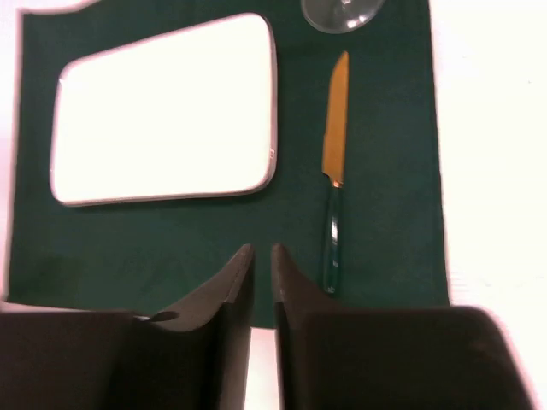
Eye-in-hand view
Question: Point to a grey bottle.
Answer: This image doesn't seem to have a grey bottle in it.

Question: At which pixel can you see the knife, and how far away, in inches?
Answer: (336, 172), 10.5 inches

